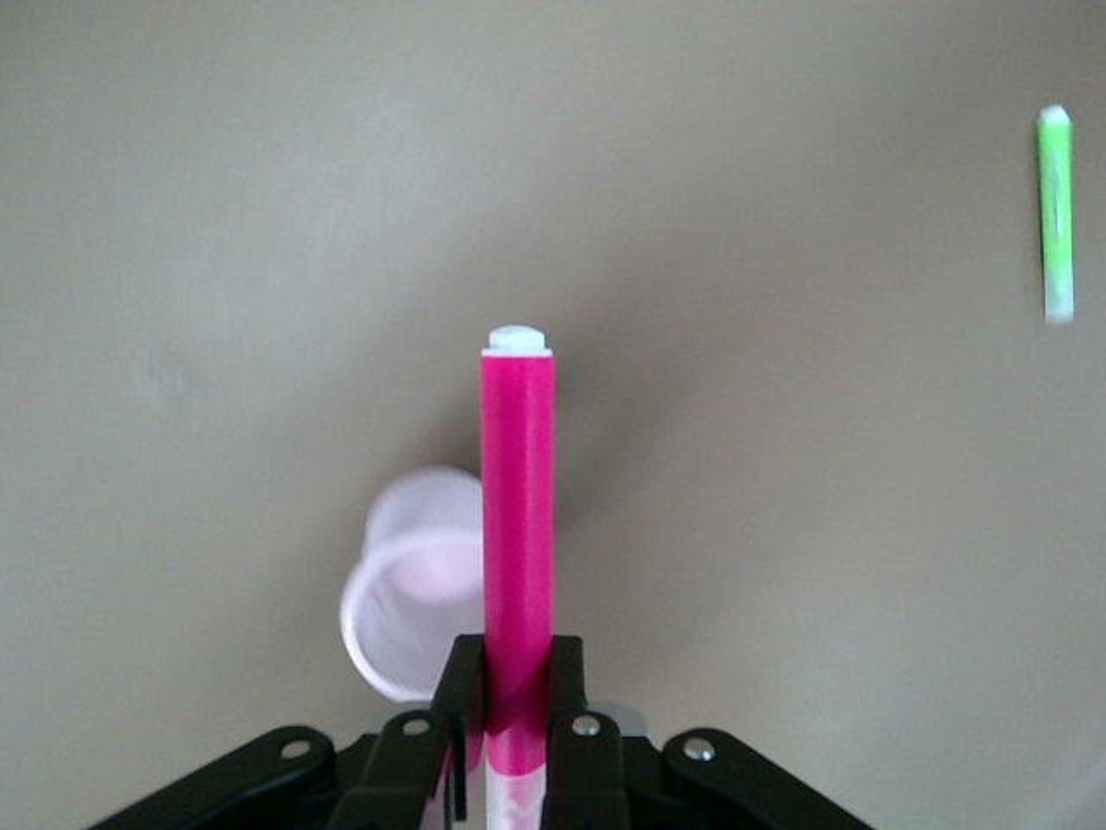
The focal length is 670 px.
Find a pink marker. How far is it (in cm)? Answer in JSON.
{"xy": [515, 362], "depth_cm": 12.6}
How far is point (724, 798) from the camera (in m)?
0.097
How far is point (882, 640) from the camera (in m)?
0.476
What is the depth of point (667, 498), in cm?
41.7
